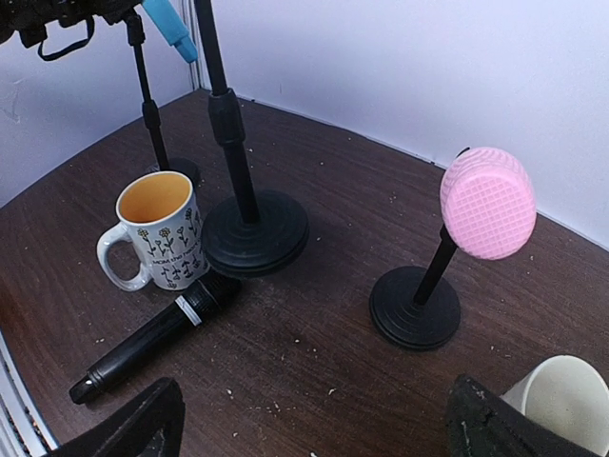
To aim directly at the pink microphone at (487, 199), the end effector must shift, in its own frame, up.
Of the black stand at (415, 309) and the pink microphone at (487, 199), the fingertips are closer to the pink microphone.
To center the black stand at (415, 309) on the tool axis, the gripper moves 11.5 centimeters to the right and 13.3 centimeters down.
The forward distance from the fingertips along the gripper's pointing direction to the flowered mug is 20.0 centimeters.
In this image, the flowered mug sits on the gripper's left.
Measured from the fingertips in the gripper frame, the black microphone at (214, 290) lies 10.2 centimeters to the left, 10.6 centimeters down and 20.9 centimeters forward.
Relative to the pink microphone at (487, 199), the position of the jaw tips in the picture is lower.
